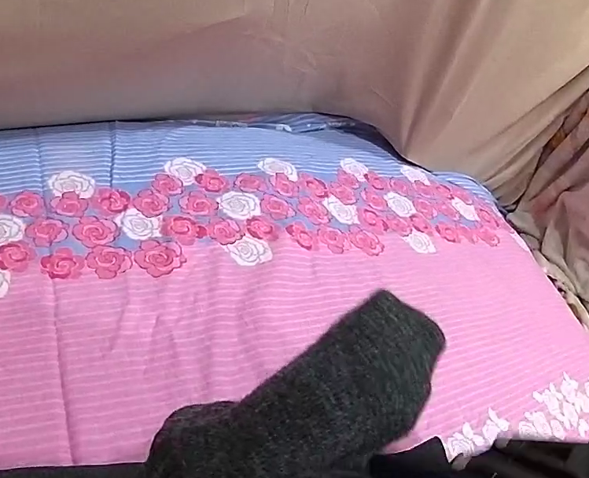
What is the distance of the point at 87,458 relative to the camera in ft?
0.671

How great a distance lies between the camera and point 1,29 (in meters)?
0.289

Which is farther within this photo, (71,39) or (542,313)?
(542,313)

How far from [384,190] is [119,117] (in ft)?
0.927

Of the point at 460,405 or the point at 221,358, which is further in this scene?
the point at 460,405

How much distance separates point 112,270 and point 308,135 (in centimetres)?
31.0

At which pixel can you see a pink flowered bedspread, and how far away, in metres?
(45, 358), 0.241 metres

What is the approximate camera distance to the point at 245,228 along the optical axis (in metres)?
0.391

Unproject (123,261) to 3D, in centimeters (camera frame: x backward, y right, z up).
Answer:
(-32.1, -11.7, -1.4)

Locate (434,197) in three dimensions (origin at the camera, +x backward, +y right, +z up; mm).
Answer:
(-557, 165, 53)

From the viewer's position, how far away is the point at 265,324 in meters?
0.318

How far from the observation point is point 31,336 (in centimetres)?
24.9

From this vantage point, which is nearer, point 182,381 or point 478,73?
point 182,381

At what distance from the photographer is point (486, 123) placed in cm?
56.8

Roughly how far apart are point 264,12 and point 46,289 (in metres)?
0.284

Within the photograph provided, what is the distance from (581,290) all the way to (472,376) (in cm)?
32.7

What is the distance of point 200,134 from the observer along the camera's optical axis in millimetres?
481

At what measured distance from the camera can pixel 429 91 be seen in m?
0.518
